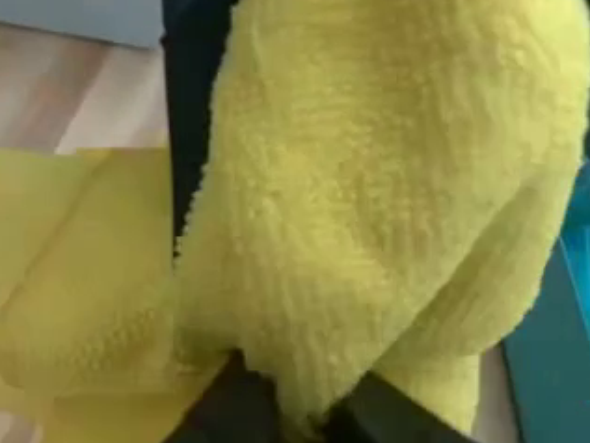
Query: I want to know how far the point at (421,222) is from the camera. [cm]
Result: The camera is 8.4cm from the point at (421,222).
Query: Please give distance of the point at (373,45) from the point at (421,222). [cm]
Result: Around 2.4cm.
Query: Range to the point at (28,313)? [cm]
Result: Roughly 10.2cm.
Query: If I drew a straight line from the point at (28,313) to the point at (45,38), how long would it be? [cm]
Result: My estimate is 28.1cm.
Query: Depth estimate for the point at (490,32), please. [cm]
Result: About 7.9cm from the camera.
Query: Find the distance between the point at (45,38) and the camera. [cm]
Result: 33.8cm, roughly.
